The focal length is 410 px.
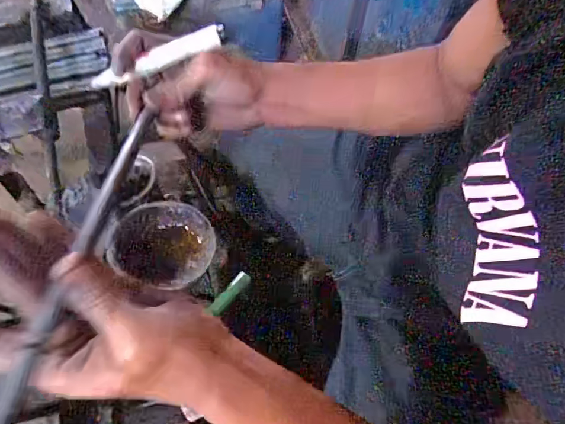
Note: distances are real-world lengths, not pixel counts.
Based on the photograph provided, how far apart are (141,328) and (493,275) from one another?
0.259 metres

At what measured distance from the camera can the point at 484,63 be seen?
0.383m

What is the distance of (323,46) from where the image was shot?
4.901ft

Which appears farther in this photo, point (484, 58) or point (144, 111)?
point (484, 58)

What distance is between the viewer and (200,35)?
344 millimetres

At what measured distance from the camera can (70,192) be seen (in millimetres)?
511

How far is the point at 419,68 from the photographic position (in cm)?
40.3

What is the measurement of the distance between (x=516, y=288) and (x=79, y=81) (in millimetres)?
657

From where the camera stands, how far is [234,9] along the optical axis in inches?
48.06

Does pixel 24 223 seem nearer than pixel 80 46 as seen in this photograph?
Yes

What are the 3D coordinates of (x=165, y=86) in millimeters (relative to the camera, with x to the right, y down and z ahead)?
(-96, -103, 336)

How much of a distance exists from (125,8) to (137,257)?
80.2 centimetres

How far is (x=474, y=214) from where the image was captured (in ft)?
1.097

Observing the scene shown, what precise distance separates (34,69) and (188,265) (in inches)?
15.63

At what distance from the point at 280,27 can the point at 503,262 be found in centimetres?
124.4

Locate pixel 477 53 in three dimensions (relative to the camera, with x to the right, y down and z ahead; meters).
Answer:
(0.183, -0.149, 0.385)

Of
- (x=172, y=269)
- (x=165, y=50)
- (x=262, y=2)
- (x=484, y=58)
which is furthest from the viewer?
(x=262, y=2)

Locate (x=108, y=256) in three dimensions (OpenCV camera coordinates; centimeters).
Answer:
(-21.1, 5.3, 49.6)

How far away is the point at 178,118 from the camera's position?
13.65 inches

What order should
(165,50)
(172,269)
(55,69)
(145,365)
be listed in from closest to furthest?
(145,365), (165,50), (172,269), (55,69)

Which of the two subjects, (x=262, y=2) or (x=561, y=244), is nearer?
(x=561, y=244)

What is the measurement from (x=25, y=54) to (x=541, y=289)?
74.4cm

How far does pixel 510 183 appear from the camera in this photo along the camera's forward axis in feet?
0.942
